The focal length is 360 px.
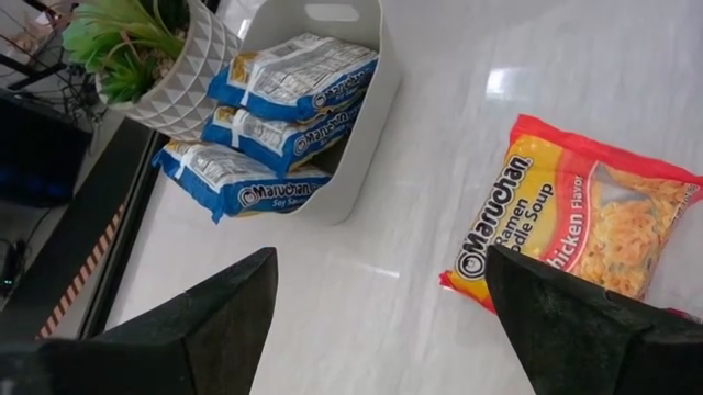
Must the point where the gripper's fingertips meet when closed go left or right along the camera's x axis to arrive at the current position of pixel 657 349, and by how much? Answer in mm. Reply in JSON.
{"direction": "right", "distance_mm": 35}

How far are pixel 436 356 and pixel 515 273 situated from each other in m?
0.21

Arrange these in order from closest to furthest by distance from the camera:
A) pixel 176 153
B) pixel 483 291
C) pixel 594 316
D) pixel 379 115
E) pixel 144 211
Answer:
pixel 594 316
pixel 483 291
pixel 176 153
pixel 379 115
pixel 144 211

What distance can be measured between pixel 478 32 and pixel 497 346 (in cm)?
27.2

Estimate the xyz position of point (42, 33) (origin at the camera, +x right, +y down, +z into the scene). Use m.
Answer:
(-2.172, -1.164, 2.454)

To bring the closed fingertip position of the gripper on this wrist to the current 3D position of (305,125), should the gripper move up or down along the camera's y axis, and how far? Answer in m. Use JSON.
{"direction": "up", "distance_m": 0.078}

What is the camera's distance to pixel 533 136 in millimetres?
260

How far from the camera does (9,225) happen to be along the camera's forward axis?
222.2 centimetres

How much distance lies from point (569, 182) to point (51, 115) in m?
2.62

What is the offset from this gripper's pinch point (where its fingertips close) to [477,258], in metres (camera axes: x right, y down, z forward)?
(0.076, 0.022, 0.140)

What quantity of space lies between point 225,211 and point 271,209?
37mm

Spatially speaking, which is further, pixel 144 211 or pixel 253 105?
pixel 144 211

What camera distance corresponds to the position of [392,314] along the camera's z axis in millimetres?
296

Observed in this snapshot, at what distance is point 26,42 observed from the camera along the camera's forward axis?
245.6 centimetres

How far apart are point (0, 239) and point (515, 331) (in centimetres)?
308.3

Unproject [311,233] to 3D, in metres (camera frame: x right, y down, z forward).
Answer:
(-0.042, 0.032, 0.349)

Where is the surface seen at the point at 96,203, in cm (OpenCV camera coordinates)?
(-145.4, 1.7, 198.4)

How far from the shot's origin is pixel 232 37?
0.35m

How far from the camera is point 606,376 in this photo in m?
0.06

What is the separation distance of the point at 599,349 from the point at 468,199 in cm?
23.7

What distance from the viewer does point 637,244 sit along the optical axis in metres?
0.21

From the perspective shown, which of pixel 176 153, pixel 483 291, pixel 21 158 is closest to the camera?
pixel 483 291

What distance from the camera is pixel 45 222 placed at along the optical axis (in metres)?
2.17

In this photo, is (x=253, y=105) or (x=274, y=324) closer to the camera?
(x=253, y=105)

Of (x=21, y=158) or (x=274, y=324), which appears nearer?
(x=274, y=324)

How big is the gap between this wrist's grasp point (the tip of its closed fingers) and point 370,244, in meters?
0.21

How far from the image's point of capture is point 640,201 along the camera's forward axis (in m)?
0.22
